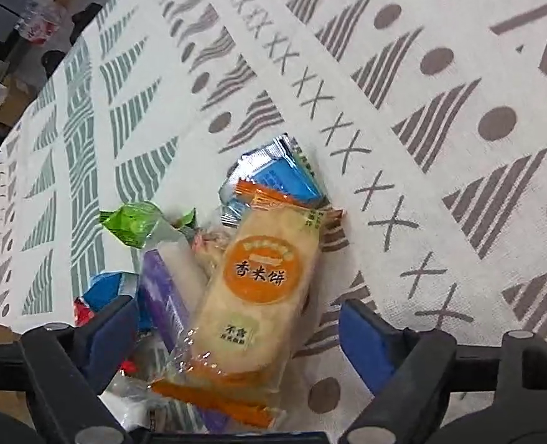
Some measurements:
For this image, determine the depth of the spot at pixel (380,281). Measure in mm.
Around 184 millimeters.
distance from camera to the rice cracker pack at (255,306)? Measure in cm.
Around 17.2 centimeters.
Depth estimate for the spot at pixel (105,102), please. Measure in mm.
Around 426 millimeters.
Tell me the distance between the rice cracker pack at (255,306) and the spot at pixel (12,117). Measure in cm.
Around 214.8 centimeters.
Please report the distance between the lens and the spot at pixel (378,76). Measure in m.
Around 0.219 meters.
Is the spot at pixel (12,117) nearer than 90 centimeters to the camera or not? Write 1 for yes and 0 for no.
0
